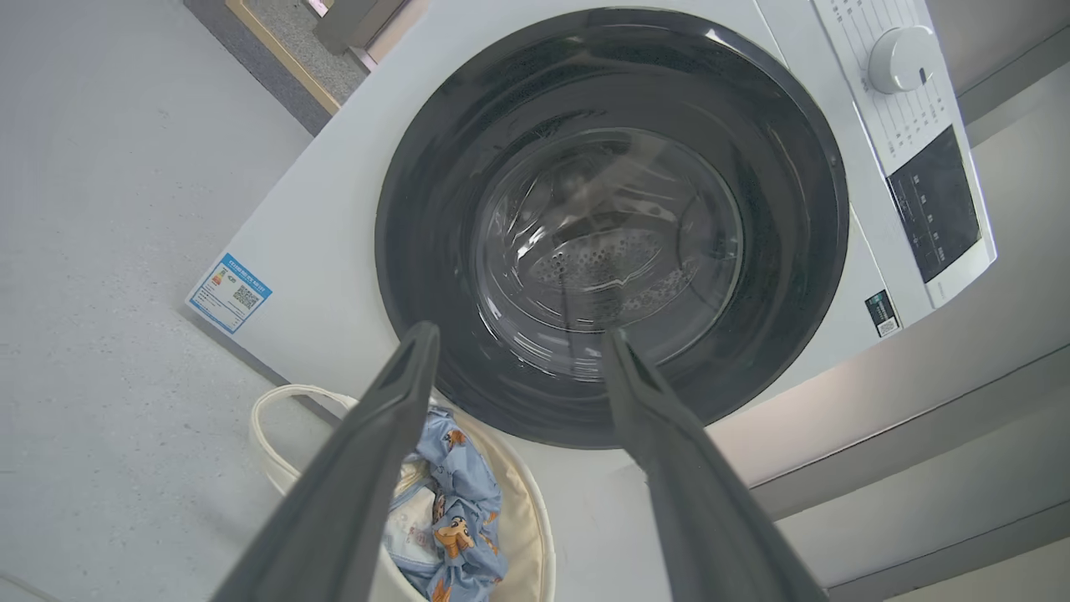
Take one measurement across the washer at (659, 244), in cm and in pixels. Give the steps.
Real size ~ 60.1 cm
Edge pixels: (412, 29), (811, 376)
Apparent size = sqrt((811 - 412)**2 + (376 - 29)**2) = 529 px
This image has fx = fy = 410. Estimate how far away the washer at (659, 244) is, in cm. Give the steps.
Distance from the camera = focal length * real size / apparent size = 410 * 60.1 / 529 = 46.6 cm
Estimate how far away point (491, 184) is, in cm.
43.4
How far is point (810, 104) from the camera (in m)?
0.357
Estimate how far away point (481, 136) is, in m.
0.394
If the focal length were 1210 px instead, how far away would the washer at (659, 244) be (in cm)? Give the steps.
Distance from the camera = focal length * real size / apparent size = 1210 * 60.1 / 529 = 137.5 cm
